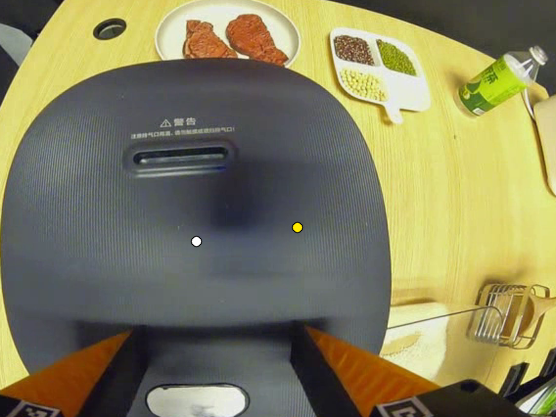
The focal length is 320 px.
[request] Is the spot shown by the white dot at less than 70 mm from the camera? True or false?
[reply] false
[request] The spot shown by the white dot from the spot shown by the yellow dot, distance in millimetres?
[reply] I get 47 mm.
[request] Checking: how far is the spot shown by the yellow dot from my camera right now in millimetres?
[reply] Estimated at 147 mm.
